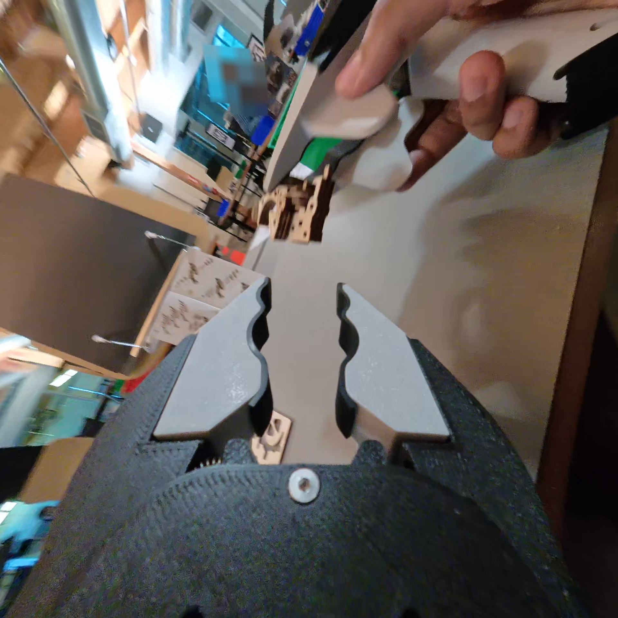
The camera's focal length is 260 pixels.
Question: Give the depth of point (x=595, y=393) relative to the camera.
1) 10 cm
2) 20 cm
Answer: 1

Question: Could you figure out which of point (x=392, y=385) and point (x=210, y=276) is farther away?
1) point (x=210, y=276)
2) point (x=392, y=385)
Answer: 1

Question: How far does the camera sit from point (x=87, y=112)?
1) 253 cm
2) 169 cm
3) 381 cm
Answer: 3

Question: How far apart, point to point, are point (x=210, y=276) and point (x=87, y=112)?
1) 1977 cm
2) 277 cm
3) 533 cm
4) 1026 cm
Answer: 3

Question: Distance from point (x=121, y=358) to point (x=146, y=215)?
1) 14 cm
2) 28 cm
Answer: 2

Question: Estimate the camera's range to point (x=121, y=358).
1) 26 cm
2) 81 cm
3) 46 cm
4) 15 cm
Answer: 3

